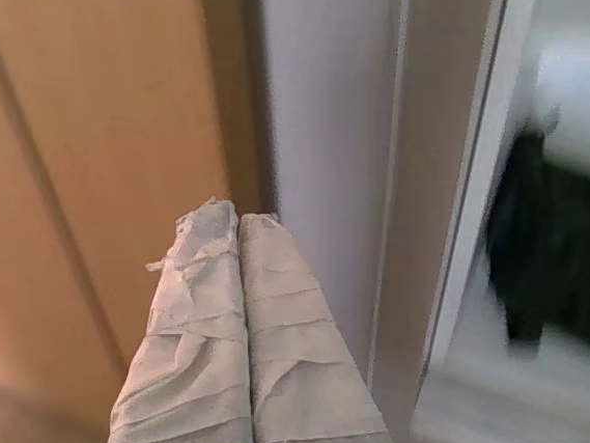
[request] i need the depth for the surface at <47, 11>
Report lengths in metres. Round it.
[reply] about 0.36 metres
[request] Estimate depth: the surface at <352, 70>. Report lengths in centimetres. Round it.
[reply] about 44 centimetres
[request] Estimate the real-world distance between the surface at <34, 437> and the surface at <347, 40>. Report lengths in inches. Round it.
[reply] about 27 inches
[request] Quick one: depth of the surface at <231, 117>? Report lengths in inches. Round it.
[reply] about 15 inches
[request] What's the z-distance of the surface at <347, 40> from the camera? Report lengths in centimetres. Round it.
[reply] about 42 centimetres
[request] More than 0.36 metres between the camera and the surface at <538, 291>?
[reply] yes
